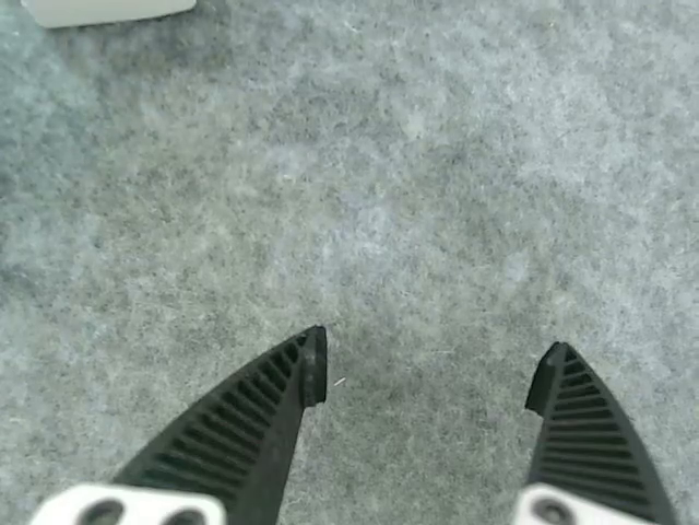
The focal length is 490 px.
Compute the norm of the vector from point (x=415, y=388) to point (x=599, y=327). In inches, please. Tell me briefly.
In the real scene, point (x=415, y=388) and point (x=599, y=327) are separated by 3.0 in, point to point.
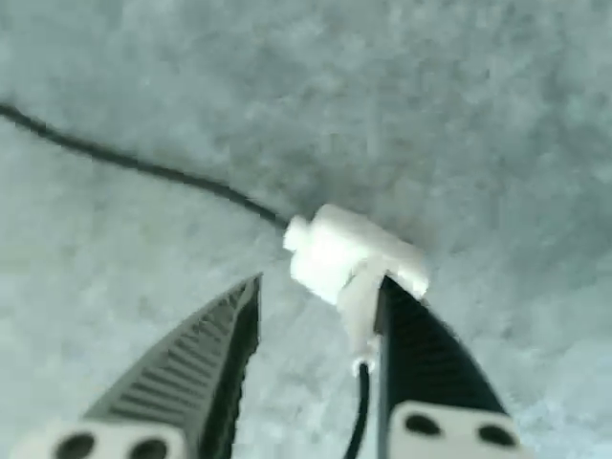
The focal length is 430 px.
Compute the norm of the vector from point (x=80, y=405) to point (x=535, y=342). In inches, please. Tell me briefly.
In the real scene, point (x=80, y=405) and point (x=535, y=342) are separated by 8.9 in, point to point.
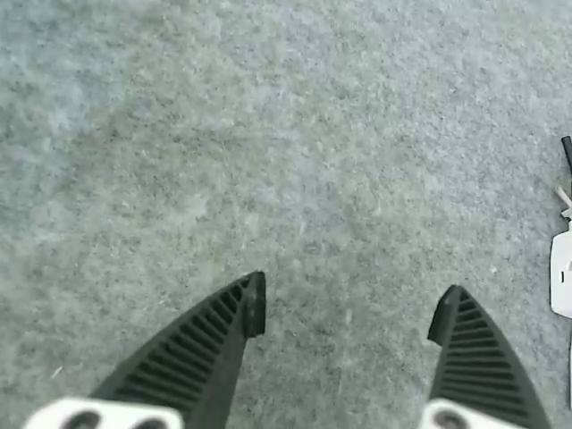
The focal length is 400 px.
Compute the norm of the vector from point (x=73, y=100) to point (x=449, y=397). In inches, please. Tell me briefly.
In the real scene, point (x=73, y=100) and point (x=449, y=397) are separated by 6.5 in, point to point.
